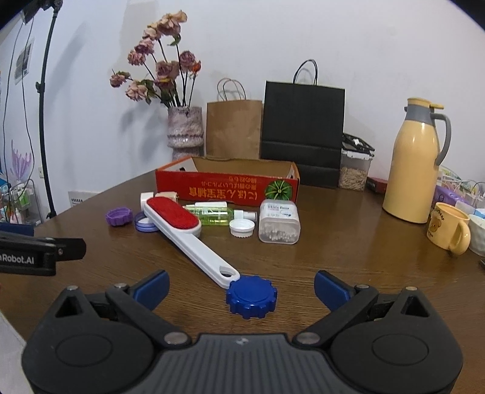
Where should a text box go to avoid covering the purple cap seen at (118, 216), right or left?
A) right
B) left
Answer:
A
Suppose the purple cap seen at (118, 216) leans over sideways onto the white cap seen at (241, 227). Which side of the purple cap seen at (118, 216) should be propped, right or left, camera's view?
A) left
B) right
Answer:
B
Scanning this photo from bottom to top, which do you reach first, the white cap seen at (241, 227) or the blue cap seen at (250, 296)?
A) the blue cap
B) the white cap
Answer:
A
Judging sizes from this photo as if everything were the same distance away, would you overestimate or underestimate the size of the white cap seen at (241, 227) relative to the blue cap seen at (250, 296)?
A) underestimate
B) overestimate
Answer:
A
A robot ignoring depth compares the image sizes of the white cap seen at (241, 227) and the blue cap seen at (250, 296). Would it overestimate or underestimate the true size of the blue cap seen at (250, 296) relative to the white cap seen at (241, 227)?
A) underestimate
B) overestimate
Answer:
B
